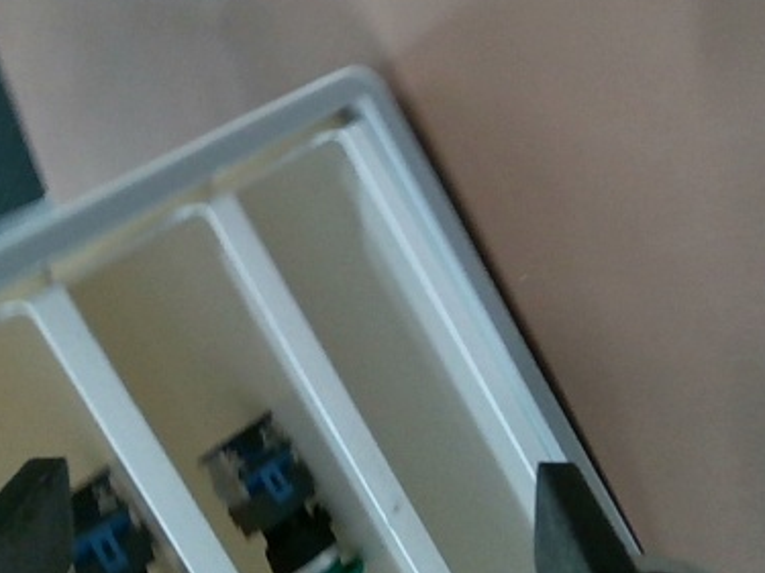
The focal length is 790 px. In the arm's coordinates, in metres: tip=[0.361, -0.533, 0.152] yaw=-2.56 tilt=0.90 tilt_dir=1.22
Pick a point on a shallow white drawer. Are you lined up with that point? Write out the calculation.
Shallow white drawer: pixel (184, 188)
Where the gripper would land, going straight down: (664, 203)
Error right in the picture ~ -0.118 m
Error up in the picture ~ 0.003 m
Picture right, in the arm's axes = (cos(yaw), sin(yaw)) = (cos(-2.56), sin(-2.56)) = (-0.836, -0.549)
Picture up, in the arm's axes = (-sin(yaw), cos(yaw)) = (0.549, -0.836)
Move = error right * picture right + error up * picture up = -0.118 * (-0.836, -0.549) + 0.003 * (0.549, -0.836) = (0.100, 0.062) m
Goal = tip + move = (0.361, -0.533) + (0.100, 0.062) = (0.461, -0.471) m
Length of the move = sqrt(0.100**2 + 0.062**2) = 0.118 m
Lined up (within 0.02 m)? 0.118 >= 0.02, so no
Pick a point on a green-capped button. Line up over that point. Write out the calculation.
Green-capped button: pixel (307, 565)
Where the gripper would land, going straight down: (664, 203)
Error right in the picture ~ -0.068 m
Error up in the picture ~ -0.156 m
Picture right, in the arm's axes = (cos(yaw), sin(yaw)) = (cos(-2.56), sin(-2.56)) = (-0.836, -0.549)
Picture up, in the arm's axes = (-sin(yaw), cos(yaw)) = (0.549, -0.836)
Move = error right * picture right + error up * picture up = -0.068 * (-0.836, -0.549) + (-0.156) * (0.549, -0.836) = (-0.029, 0.168) m
Goal = tip + move = (0.361, -0.533) + (-0.029, 0.168) = (0.332, -0.365) m
Length of the move = sqrt((-0.029)**2 + 0.168**2) = 0.170 m
Lined up before the move (within 0.02 m)? 0.170 >= 0.02, so no
